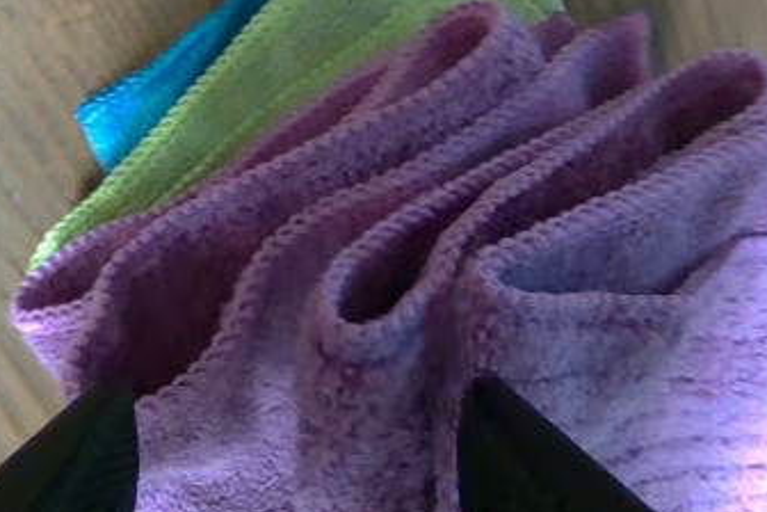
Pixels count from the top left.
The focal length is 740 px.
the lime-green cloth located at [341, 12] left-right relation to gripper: right
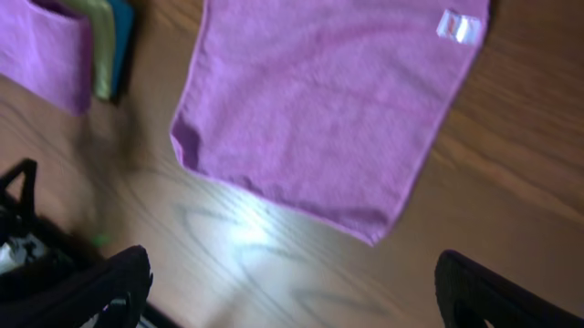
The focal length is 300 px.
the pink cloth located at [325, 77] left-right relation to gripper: right
